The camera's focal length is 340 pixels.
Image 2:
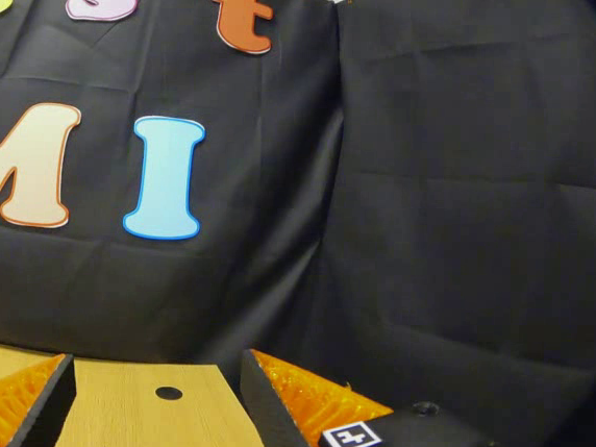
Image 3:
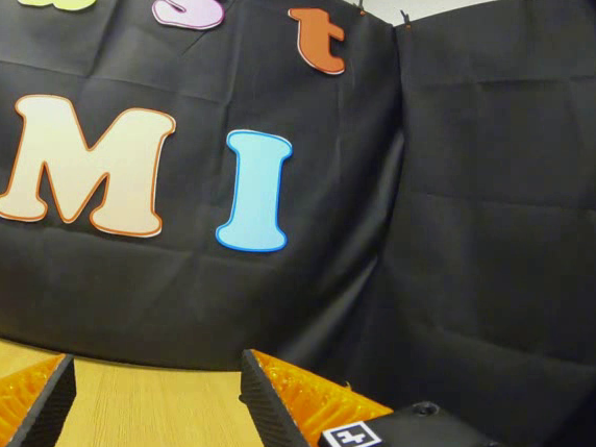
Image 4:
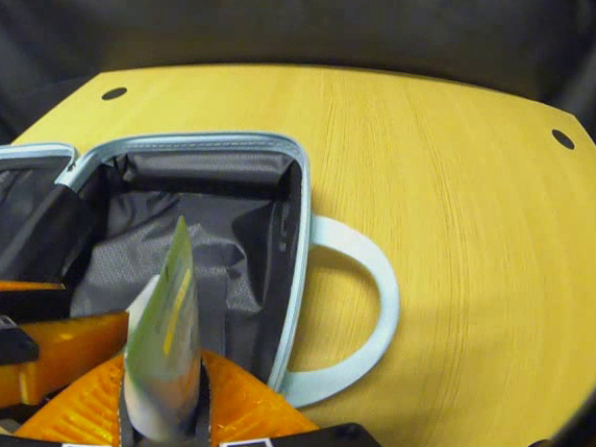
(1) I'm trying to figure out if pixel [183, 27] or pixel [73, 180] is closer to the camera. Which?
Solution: pixel [73, 180]
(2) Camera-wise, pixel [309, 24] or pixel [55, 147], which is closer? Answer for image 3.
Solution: pixel [55, 147]
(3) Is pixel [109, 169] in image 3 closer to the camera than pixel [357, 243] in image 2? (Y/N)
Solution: Y
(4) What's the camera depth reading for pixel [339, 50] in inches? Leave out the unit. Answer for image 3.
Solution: 37.1
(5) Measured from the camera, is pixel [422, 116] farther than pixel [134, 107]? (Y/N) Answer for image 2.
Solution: Y
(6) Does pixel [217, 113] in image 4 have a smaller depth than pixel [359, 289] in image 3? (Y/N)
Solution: Y
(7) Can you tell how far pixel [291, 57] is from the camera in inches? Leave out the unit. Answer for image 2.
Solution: 35.0
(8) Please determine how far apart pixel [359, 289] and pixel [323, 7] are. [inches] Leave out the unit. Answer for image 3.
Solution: 40.2
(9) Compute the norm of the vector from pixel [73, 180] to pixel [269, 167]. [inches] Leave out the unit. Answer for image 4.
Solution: 7.8
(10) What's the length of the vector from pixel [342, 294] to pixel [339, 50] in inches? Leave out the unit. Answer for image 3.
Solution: 32.6
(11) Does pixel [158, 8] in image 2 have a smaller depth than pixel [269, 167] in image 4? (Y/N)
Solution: N
